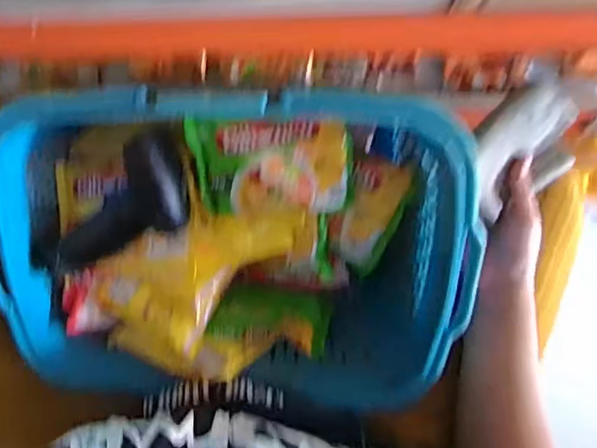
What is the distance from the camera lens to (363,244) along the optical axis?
1.733ft

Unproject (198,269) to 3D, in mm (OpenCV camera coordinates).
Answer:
(-94, 42, 500)

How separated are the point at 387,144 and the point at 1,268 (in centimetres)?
39.8

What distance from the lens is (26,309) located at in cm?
47.7

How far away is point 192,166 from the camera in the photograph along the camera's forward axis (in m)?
0.471

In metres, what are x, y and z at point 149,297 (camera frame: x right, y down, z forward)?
(-0.145, 0.071, 0.509)

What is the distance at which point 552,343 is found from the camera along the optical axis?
1.265 meters

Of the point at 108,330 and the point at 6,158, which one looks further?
the point at 108,330

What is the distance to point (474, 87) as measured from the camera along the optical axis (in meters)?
0.596

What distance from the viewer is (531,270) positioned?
0.509 m

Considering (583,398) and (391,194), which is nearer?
(391,194)

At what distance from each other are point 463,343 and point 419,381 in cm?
6.0

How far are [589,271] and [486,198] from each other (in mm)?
818

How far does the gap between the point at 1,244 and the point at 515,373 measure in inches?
17.95

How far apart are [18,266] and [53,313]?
0.251 ft

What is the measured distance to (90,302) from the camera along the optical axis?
20.08 inches

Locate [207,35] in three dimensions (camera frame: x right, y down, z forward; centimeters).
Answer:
(-9.9, -20.2, 56.5)

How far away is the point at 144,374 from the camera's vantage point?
1.729 feet

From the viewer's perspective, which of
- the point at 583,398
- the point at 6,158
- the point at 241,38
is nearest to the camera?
the point at 6,158

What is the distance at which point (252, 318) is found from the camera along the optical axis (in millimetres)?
526

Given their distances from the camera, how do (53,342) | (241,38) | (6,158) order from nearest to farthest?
(6,158), (53,342), (241,38)

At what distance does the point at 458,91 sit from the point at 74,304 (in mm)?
448
